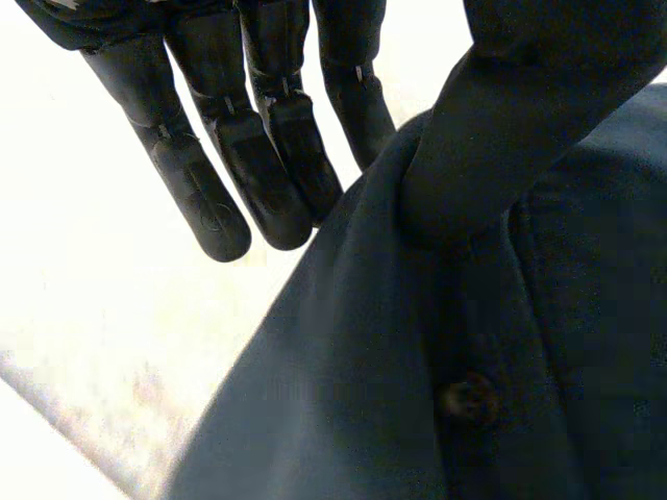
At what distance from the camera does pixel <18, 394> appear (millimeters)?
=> Roughly 497 mm from the viewpoint.
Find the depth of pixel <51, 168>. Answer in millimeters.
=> 539 mm, roughly.
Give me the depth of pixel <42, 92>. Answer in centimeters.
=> 55.5 cm, roughly.
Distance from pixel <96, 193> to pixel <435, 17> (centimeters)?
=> approx 54.2 cm
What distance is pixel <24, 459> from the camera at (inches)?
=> Maybe 18.0 in.
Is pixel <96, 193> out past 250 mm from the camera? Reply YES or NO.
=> YES
